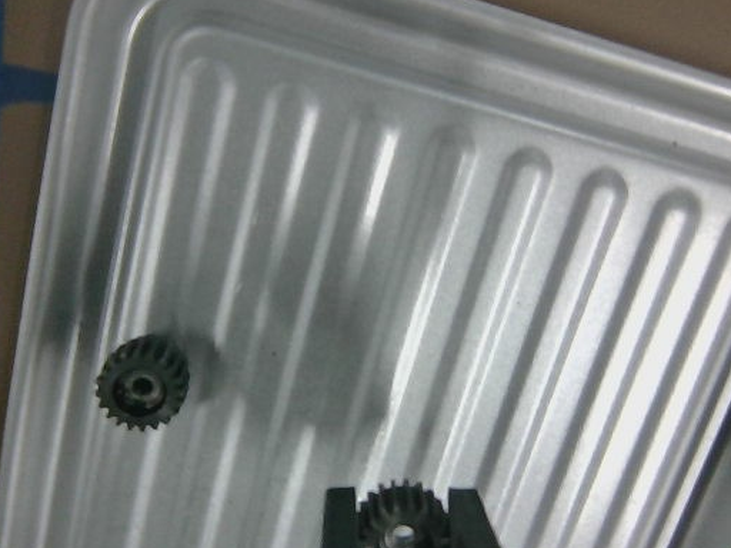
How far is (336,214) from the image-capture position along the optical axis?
167mm

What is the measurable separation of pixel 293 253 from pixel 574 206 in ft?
0.239

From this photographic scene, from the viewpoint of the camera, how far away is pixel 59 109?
0.493 ft

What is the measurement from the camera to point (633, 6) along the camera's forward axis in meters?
0.160

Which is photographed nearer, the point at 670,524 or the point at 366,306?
the point at 366,306

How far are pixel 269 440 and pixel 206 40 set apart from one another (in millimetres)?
104

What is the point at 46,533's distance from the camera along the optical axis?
18.2 centimetres

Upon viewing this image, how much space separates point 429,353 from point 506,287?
2.7 cm

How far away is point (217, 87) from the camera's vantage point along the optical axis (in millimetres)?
158

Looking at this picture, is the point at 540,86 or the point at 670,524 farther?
the point at 670,524

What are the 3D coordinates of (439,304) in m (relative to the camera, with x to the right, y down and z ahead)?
(0.019, 0.008, 0.174)

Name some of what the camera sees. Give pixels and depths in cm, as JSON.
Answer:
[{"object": "small dark bearing gear", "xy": [393, 531], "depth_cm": 14.8}, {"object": "ribbed metal tray", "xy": [493, 236], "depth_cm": 17.1}]

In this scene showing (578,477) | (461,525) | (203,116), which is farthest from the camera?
(578,477)

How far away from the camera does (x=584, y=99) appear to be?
164mm

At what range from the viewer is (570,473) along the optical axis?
18.7 centimetres

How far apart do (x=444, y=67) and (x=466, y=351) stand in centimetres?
7.3

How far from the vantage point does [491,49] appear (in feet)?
0.524

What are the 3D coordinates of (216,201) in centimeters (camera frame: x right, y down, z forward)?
(-3.7, -1.8, 16.5)
